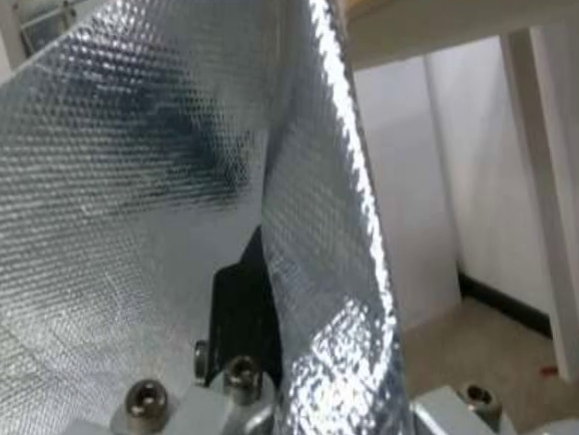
[request] Distance from camera to the point at (572, 158): does it exceed 1.9 m? (Y/N)
[reply] N.
[request] Distance from camera to the point at (427, 198): does it exceed 0.64 m? (Y/N)
[reply] Y.
[request] Distance from camera to the point at (488, 157): does it exceed 1.7 m? (Y/N)
[reply] N.
[request] Distance from camera to the point at (505, 200): does it exceed 2 m? (Y/N)
[reply] N.
[request] Distance from camera to the point at (461, 244): does it exceed 3 m? (Y/N)
[reply] N.
[request] Distance from camera to the point at (441, 293): does it exceed 3 m? (Y/N)
[reply] N.
[request] Please verify whether the lens is less than 0.81 m from the point at (570, 231). (Y/N)
[reply] N.
[request] how far is the point at (505, 200) from the point at (488, 157) in real life
I need it in m.
[reply] Roughly 0.10 m.
